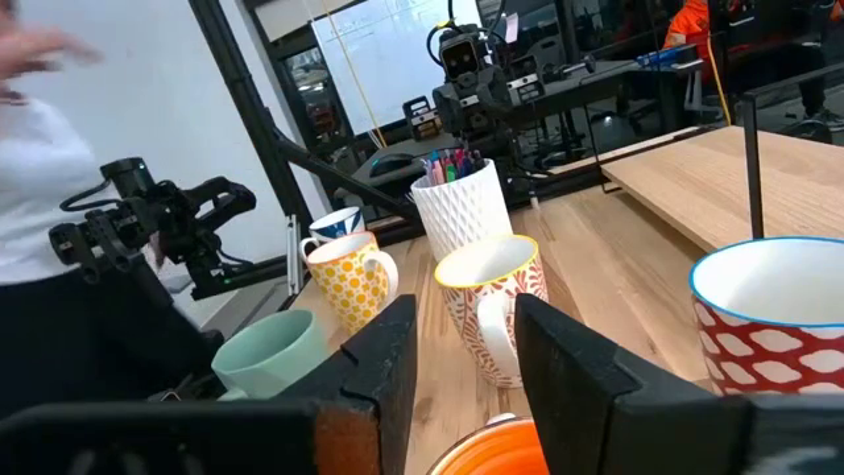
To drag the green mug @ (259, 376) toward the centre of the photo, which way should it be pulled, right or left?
right
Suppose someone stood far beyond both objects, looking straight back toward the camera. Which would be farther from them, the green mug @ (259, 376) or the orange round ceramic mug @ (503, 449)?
the orange round ceramic mug
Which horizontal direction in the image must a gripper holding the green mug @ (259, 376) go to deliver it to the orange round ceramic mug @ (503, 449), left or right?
right
